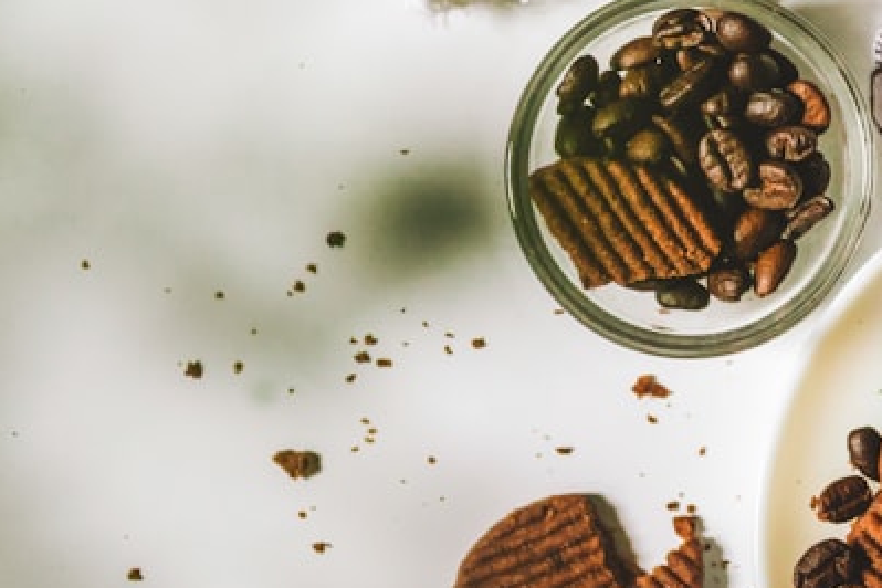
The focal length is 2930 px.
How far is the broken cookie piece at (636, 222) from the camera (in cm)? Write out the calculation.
Opposite edges: (541, 222), (713, 223)
Real size ≈ 4.2 cm
Size in the image = √((713 − 541)² + (223 − 222)²) = 172 px
Depth = focal length × real size / size in the image = 2930 × 4.2 / 172 = 71.5 cm
